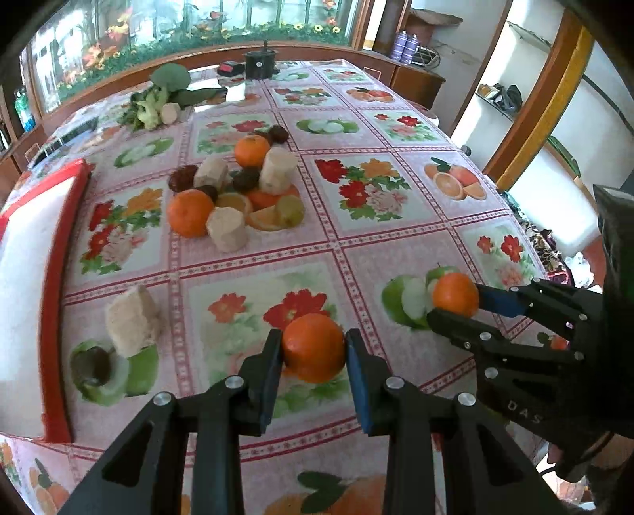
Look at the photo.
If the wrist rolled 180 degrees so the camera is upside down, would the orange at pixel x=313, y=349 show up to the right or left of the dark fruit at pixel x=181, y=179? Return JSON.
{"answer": "left"}
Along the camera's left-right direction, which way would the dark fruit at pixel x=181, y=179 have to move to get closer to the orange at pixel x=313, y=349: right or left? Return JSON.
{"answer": "right"}
